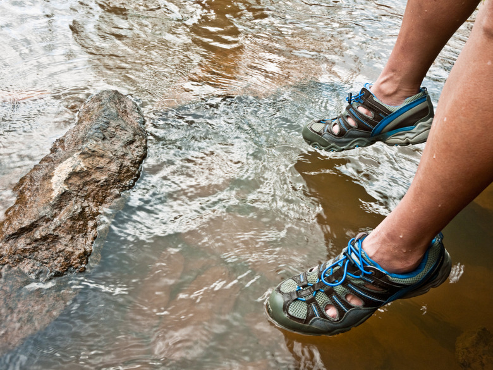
What's the end-to-end length of the shoe rubber sole at (364, 318)? Tell me briefly. About 25.4 centimeters.
What's the end-to-end length of the dark olive shoe at (350, 280)? Tell me briefly. About 26.6 centimeters.
How wide is the dark olive shoe at (350, 280) where the fingers would close on it? Tell me briefly. About 10.4 centimeters.
Compute the depth of the shoe rubber sole at (364, 318) in camera coordinates. Answer in a sentence. I'd say 78.4 centimeters.
At what distance from the camera does the dark olive shoe at (350, 280) appear? Answer in a sentence. I'd estimate 77.7 centimeters.
